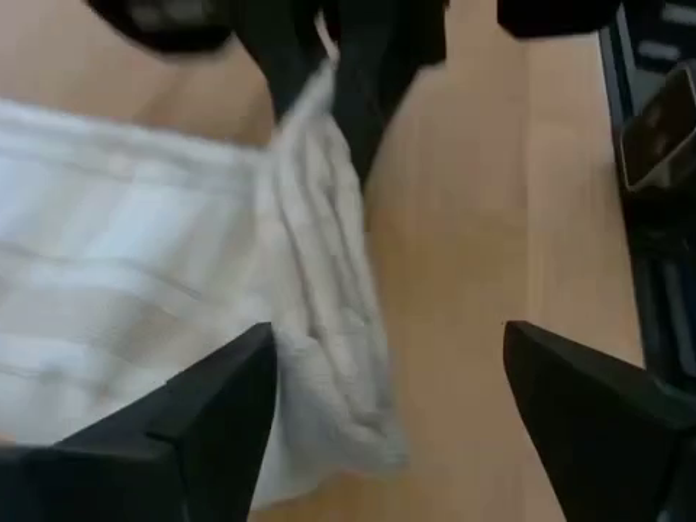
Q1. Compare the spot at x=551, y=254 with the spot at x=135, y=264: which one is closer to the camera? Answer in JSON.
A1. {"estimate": "spot at x=135, y=264"}

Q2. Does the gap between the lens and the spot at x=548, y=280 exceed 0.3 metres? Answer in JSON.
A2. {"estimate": false}

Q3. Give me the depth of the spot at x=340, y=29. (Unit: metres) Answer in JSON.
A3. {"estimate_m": 0.152}

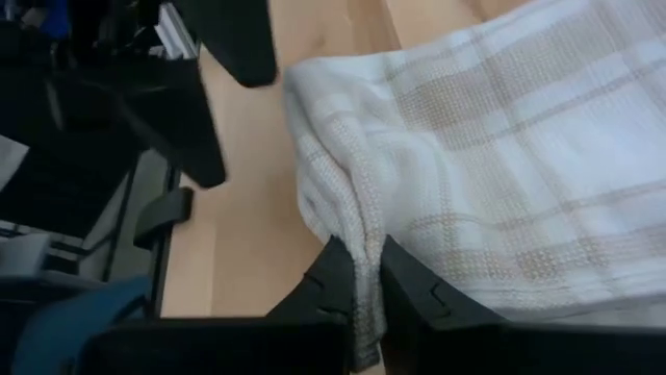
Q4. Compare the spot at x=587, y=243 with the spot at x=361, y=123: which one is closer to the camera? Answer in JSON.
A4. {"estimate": "spot at x=587, y=243"}

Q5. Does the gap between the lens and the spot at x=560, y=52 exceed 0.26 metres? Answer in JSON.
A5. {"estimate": false}

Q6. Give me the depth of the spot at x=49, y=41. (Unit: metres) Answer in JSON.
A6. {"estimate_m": 0.147}

